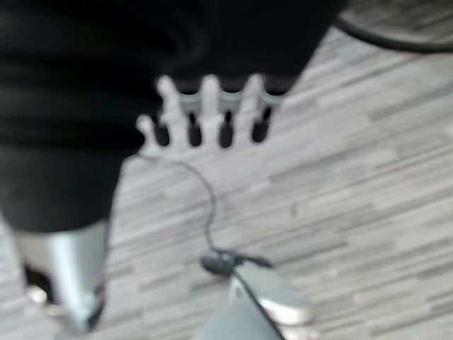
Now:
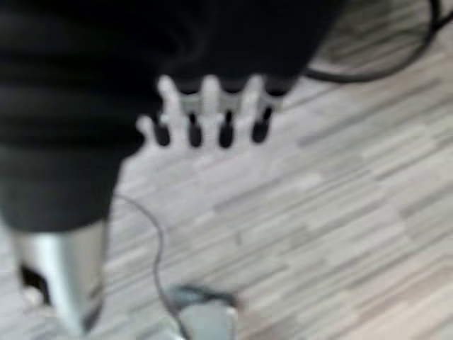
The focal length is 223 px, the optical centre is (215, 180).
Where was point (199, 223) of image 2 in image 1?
[255, 191]
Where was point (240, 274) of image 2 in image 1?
[293, 245]
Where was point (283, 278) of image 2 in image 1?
[341, 255]
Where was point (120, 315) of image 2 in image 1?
[176, 266]
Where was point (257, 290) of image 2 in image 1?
[311, 263]
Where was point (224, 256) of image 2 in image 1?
[277, 225]
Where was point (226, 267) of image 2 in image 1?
[279, 236]
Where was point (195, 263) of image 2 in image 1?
[248, 228]
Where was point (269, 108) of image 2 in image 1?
on the gripper
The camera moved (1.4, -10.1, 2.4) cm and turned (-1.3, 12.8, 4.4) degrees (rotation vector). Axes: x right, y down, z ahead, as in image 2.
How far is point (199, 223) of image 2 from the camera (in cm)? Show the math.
In image 1: (255, 191)
Lens distortion: small
With the camera's turn undone = (255, 191) rotated by (1.3, -12.8, -4.4) degrees = (205, 185)
Disparity in y = 185 − 223 = -38 px
Pixels from centre = 185 − 180 = 5 px
Depth = (focal length × move down − pixels from centre × move ahead) / disparity = (223 × (-10.1) − 5 × 2.4) / (-38) = (-2252.3 − 12) / (-38) = -2264.3 / (-38) = 59.6 cm
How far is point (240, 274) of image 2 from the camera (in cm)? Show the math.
In image 1: (293, 245)
Lens distortion: small
With the camera's turn undone = (293, 245) rotated by (1.3, -12.8, -4.4) degrees = (244, 232)
Disparity in y = 232 − 274 = -42 px
Pixels from centre = 232 − 180 = 52 px
Depth = (focal length × move down − pixels from centre × move ahead) / disparity = (223 × (-10.1) − 52 × 2.4) / (-42) = (-2252.3 − 124.8) / (-42) = -2377.1 / (-42) = 56.6 cm
